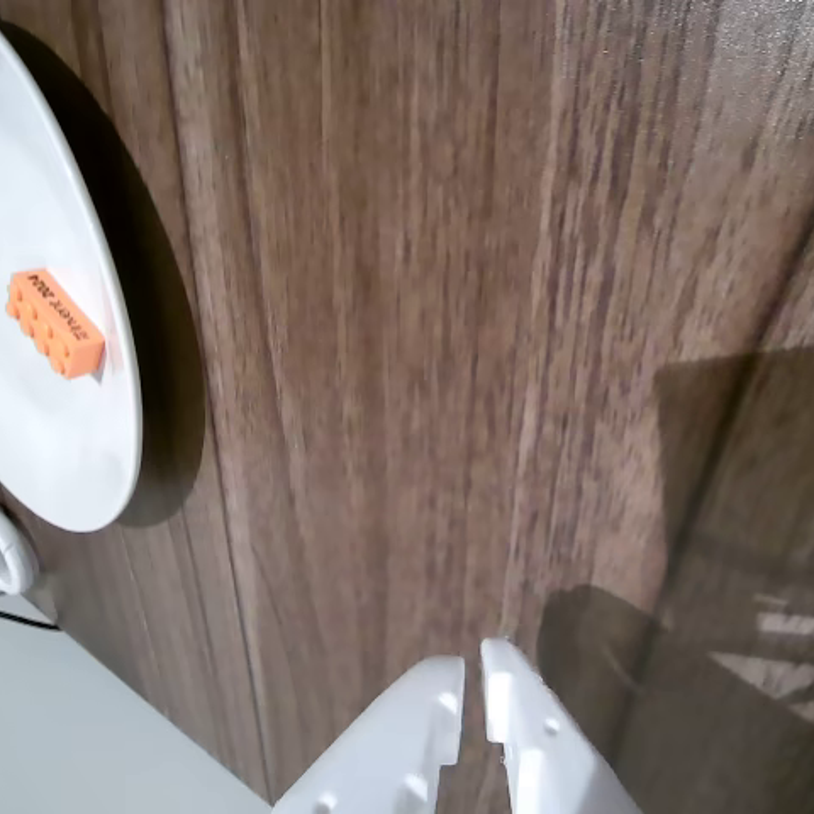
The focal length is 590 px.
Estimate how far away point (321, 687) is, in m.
0.223
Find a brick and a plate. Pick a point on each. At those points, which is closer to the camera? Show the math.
Brick: at (56, 323), depth: about 20.2 cm
Plate: at (11, 424), depth: about 27.6 cm
Comparison: 20.2 < 27.6
Closer: brick
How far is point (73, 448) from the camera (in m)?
0.247
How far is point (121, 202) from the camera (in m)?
0.189
